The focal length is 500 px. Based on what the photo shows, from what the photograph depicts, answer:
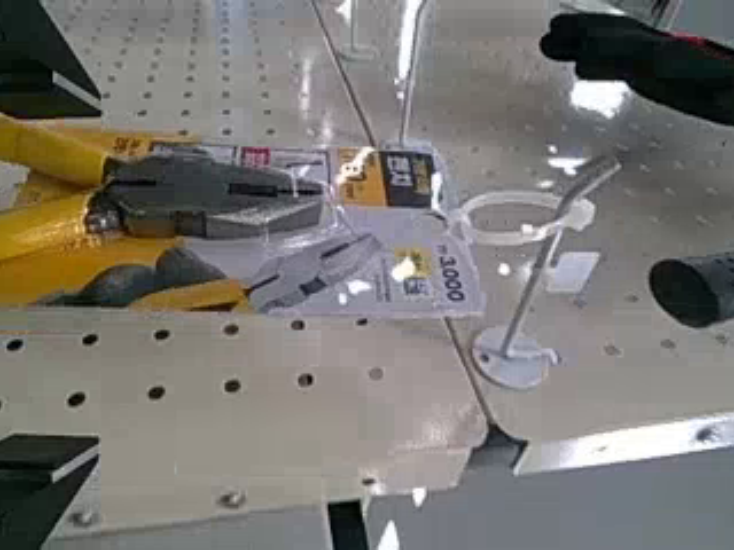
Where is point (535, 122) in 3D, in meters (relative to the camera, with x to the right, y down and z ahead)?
(0.129, -0.118, 0.392)

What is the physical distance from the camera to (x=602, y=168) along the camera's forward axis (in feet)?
0.486

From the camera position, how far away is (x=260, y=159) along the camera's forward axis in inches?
6.29

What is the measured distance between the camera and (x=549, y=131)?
1.259ft

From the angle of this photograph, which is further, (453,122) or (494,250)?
(453,122)

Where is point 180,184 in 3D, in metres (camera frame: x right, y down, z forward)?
(-0.051, -0.025, 0.132)

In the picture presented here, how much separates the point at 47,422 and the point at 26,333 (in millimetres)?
47

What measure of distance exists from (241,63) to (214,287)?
0.351m

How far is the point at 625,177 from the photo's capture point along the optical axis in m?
0.346

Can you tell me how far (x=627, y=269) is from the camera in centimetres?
27.5

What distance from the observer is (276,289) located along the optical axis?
130mm

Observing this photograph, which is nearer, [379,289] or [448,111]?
[379,289]

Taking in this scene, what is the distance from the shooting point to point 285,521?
0.179 metres

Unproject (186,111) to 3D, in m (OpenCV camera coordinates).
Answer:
(-0.129, -0.118, 0.347)

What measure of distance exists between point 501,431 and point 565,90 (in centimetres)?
35.6

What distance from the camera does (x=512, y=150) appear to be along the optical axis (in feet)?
1.169

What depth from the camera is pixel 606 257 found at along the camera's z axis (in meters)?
0.279

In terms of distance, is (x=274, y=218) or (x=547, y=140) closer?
(x=274, y=218)

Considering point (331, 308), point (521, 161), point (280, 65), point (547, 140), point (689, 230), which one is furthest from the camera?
point (280, 65)

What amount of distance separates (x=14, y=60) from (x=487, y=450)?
18.9 centimetres

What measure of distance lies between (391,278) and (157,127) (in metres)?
0.257

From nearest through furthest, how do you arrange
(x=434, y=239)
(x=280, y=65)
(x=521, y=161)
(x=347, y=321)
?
(x=434, y=239) < (x=347, y=321) < (x=521, y=161) < (x=280, y=65)

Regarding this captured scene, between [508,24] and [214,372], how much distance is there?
0.539 meters
